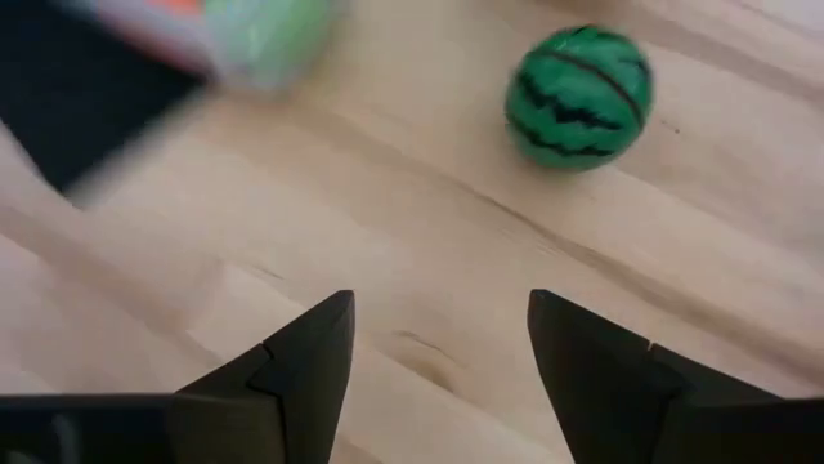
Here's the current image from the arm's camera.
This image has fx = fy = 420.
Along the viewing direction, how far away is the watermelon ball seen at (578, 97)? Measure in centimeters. 15.4 cm
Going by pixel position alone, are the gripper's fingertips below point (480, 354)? no
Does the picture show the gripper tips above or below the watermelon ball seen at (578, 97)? below
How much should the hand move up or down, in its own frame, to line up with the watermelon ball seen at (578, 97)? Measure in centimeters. up by 4.9 cm
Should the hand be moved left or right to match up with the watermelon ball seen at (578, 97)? right
